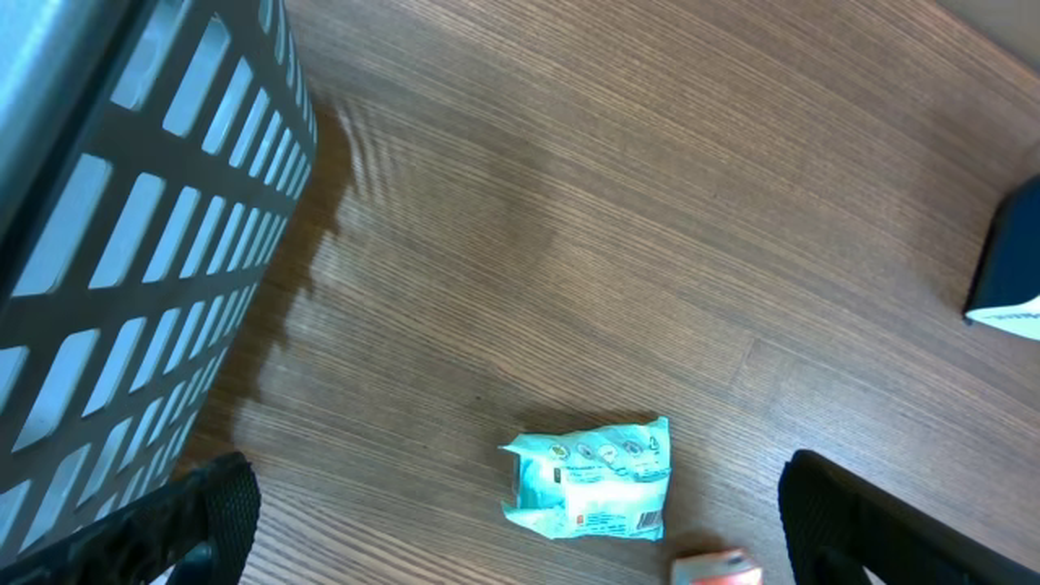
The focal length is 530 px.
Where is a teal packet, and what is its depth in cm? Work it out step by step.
Position in the image: (590, 486)
Edges: (515, 482), (667, 478)
Span in the image = sqrt((667 - 515)^2 + (482 - 478)^2) = 152 px
Physical span ≈ 9.7 cm
Depth = focal length * physical span / span in the image = 530 * 9.7 / 152 = 33.8 cm
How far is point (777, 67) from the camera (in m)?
0.365
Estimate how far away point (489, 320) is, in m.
0.340
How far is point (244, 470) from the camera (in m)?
0.093
